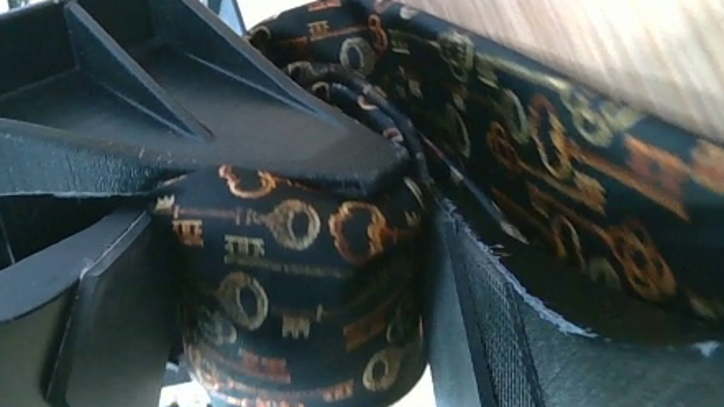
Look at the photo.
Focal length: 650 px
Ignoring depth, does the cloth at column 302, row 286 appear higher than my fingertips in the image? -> no
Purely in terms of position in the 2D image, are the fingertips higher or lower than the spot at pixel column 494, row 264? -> higher
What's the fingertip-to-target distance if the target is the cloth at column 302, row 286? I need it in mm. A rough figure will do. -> 45mm
